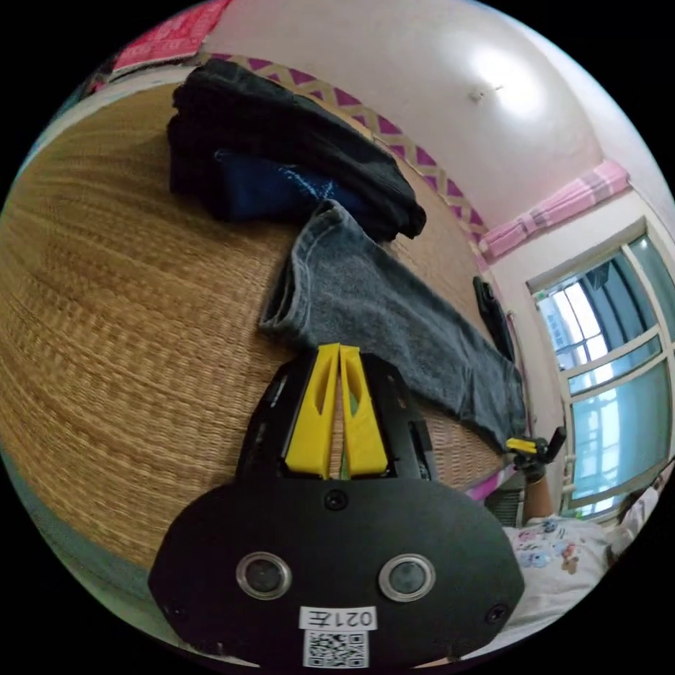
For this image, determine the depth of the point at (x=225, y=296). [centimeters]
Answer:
about 15.0 cm
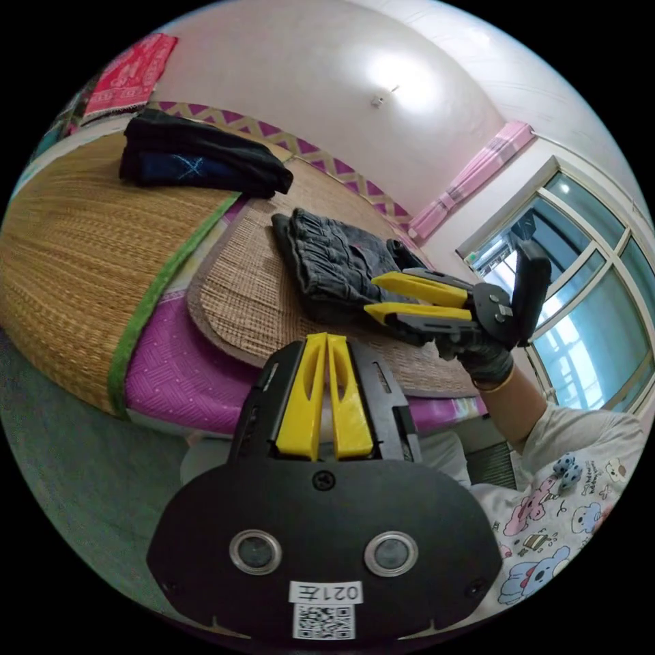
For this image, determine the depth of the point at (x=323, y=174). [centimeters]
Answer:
about 129.0 cm
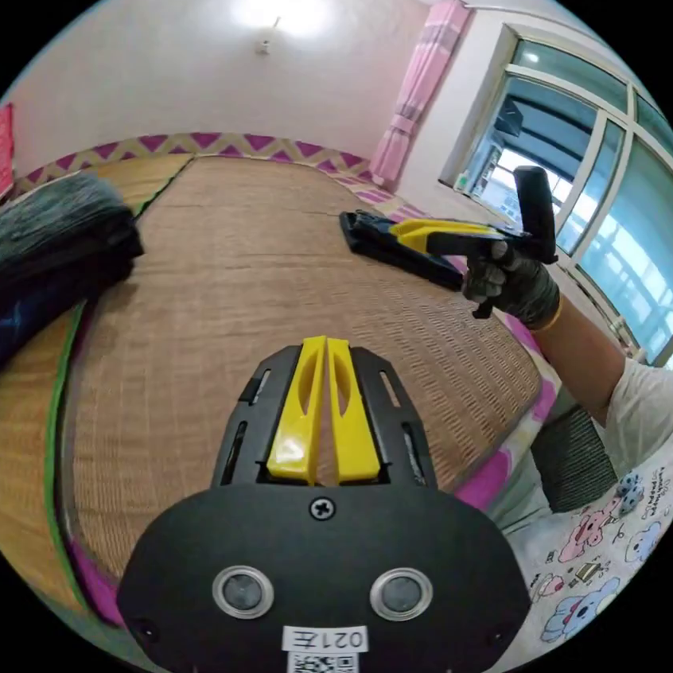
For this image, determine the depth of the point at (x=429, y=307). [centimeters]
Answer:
about 44.9 cm
